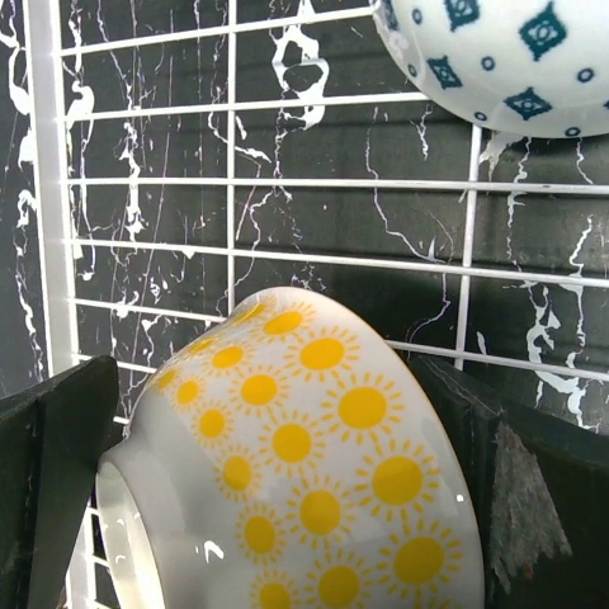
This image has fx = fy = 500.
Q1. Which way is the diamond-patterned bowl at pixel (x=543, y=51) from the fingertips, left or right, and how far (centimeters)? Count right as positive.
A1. 6.3

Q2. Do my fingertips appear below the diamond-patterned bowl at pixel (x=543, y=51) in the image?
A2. yes

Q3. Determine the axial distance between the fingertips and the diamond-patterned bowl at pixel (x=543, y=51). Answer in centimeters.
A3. 2.7

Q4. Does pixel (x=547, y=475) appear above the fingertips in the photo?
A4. no

